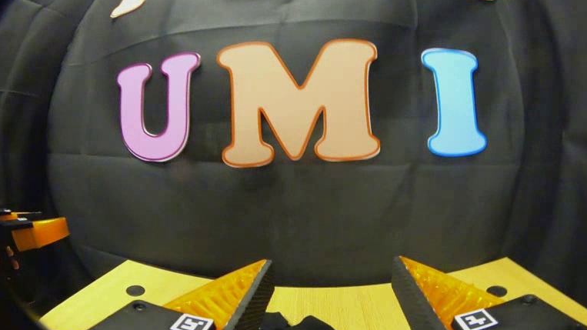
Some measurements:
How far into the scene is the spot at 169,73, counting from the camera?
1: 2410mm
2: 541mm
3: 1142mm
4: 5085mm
2

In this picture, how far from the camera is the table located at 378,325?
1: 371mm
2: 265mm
1

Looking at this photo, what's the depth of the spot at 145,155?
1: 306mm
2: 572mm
2

